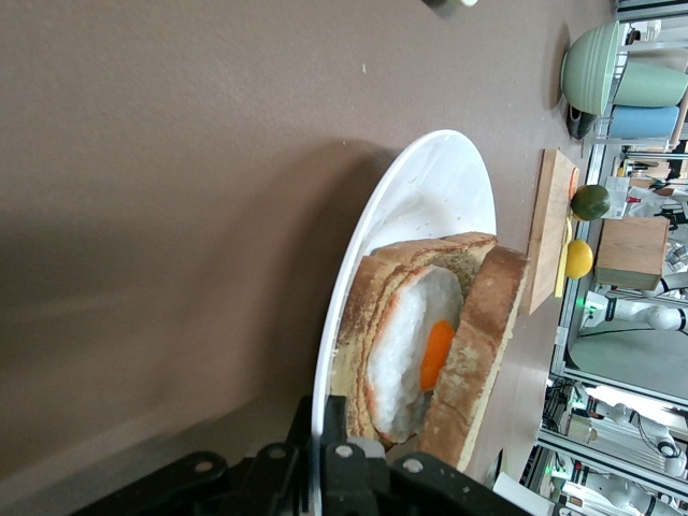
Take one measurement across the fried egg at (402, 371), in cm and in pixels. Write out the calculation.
True size ≈ 8.2 cm
Opposite edges: (381, 433), (438, 267)
Size in the image = √((438 − 381)² + (433 − 267)²) = 176 px
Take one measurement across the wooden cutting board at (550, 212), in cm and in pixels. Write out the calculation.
True size ≈ 23.8 cm
Opposite edges: (535, 309), (560, 153)
Size in the image = √((560 − 535)² + (309 − 153)²) = 158 px
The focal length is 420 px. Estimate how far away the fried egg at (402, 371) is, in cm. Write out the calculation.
Distance from the camera = focal length × true size / size in the image = 420 × 8.2 / 176 = 19.6 cm
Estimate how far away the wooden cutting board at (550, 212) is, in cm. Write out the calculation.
Distance from the camera = focal length × true size / size in the image = 420 × 23.8 / 158 = 63.3 cm
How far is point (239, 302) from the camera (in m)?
0.143
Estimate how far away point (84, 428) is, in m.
0.105
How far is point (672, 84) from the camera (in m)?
0.765
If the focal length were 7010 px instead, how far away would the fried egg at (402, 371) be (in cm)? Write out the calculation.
Distance from the camera = focal length × true size / size in the image = 7010 × 8.2 / 176 = 326.6 cm
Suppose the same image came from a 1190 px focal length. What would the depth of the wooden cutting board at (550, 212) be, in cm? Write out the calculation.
Distance from the camera = focal length × true size / size in the image = 1190 × 23.8 / 158 = 179.3 cm
